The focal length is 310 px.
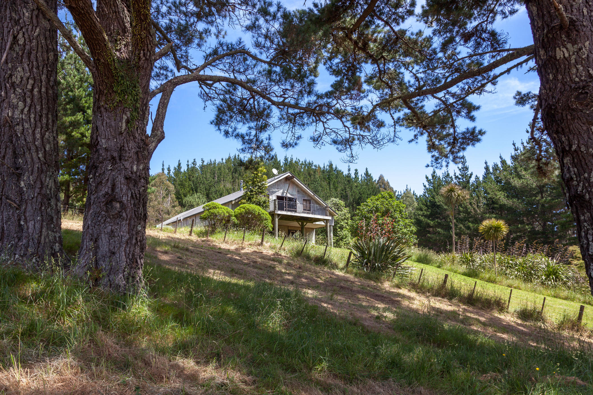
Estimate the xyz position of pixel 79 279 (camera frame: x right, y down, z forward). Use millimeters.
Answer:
(-2206, 833, 3098)

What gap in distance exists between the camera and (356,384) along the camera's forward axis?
268 cm

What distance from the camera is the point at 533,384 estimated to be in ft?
9.23

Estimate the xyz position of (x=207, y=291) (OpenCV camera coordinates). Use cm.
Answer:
(-120, 126, 409)

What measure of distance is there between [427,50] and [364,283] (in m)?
6.30

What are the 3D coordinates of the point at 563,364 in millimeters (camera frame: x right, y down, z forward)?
(3023, 1891, 3455)

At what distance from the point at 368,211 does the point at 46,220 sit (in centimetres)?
2926

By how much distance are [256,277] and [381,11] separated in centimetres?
617

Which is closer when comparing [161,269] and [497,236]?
[161,269]

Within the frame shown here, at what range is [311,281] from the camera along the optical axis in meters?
7.83

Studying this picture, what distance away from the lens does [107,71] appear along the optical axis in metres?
3.32

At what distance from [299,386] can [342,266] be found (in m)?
8.65

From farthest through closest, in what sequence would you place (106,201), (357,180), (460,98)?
1. (357,180)
2. (460,98)
3. (106,201)

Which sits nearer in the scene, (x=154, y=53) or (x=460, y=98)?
(x=154, y=53)

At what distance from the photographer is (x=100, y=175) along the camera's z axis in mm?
3361

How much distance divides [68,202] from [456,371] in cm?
2000

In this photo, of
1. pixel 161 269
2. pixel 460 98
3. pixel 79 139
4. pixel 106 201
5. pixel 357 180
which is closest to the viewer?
pixel 106 201

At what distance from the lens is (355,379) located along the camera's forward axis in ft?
9.09

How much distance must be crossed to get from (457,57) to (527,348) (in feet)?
17.5

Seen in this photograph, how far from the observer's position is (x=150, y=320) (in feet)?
9.60

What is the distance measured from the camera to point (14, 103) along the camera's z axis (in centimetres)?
349

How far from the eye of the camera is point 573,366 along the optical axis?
10.6ft

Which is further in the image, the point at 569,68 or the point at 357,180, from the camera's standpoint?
the point at 357,180
